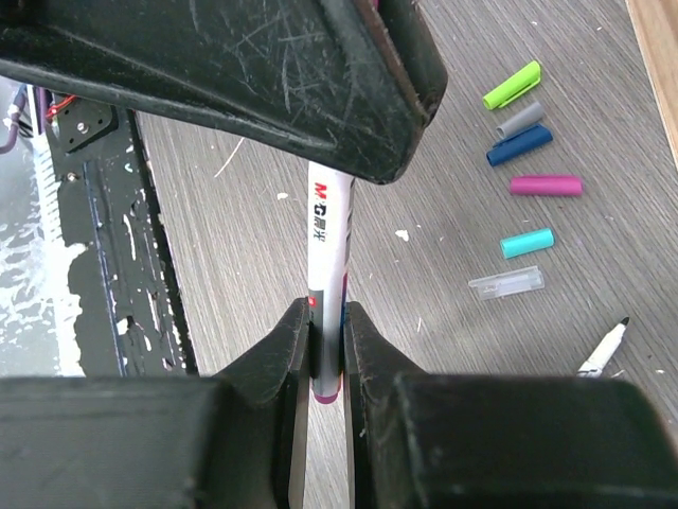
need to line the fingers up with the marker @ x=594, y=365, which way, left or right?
right
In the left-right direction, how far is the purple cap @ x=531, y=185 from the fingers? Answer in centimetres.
13.1 centimetres right
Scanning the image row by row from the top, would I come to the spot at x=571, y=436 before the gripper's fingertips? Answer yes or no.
no
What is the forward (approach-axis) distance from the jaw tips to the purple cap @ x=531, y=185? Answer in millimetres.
128 millimetres
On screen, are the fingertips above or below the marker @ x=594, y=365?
above
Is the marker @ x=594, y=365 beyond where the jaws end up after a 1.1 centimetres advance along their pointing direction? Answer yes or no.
yes
